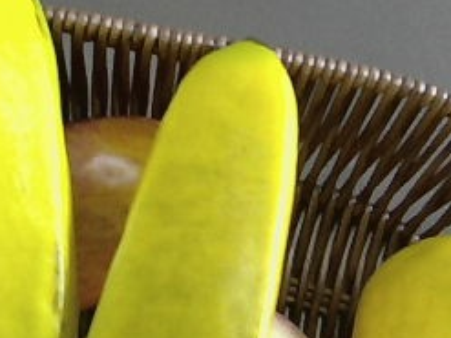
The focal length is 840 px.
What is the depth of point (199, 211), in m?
0.182
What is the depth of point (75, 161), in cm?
22.6
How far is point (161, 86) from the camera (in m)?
0.252
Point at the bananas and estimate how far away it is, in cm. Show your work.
Location: (185, 291)
Opposite edges: (100, 294), (270, 328)
Apparent size = √((270 − 100)² + (328 − 294)²) = 173 px
Physical size ≈ 3.7 cm
Distance from the camera = focal length × physical size ÷ apparent size = 840 × 3.7 ÷ 173 = 18.0 cm
